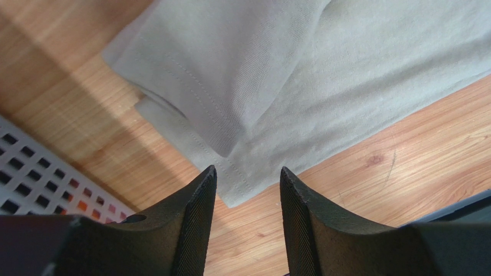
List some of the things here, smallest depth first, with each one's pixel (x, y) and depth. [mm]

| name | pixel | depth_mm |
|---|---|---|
| white plastic basket | [33, 180] | 137 |
| gray cloth garment | [250, 89] | 142 |

